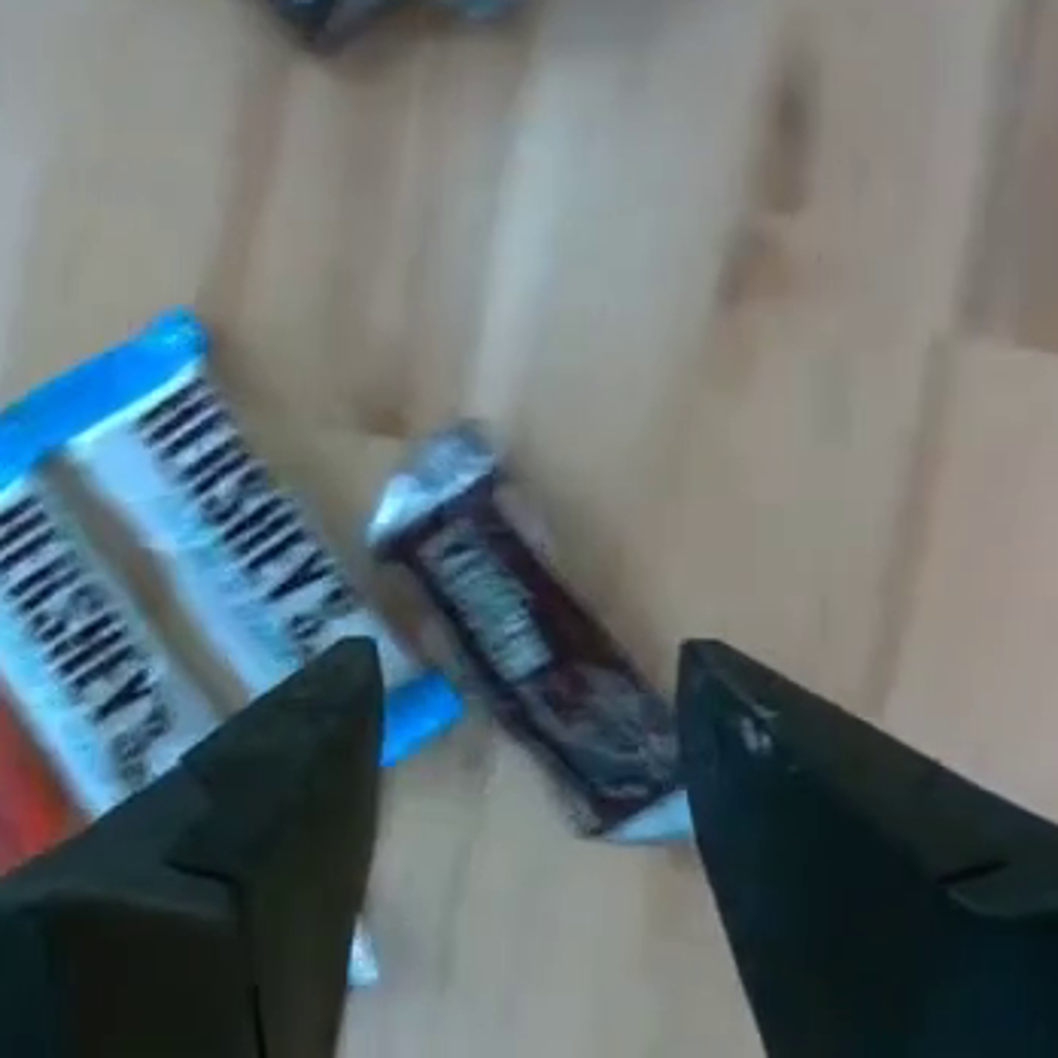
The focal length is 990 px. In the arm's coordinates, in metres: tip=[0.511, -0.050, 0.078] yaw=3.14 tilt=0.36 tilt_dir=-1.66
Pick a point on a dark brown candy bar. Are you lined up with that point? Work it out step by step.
Dark brown candy bar: at (576, 703)
Going straight down, the gripper lands at: (496, 628)
Offset right in the image ≈ 0.015 m
Offset up in the image ≈ -0.014 m
Image right, in the arm's axes = (cos(yaw), sin(yaw)) = (cos(3.14), sin(3.14)) = (-1.000, 0.002)
Image up, in the arm's axes = (-sin(yaw), cos(yaw)) = (-0.002, -1.000)
Move = offset right × image right + offset up × image up = 0.015 × (-1.000, 0.002) + (-0.014) × (-0.002, -1.000) = (-0.015, 0.014) m
Target = tip + move = (0.511, -0.050) + (-0.015, 0.014) = (0.496, -0.036) m
Length of the move = √((-0.015)² + 0.014²) = 0.021 m
Lined up (within 0.02 m)? 0.021 ≥ 0.02, so no
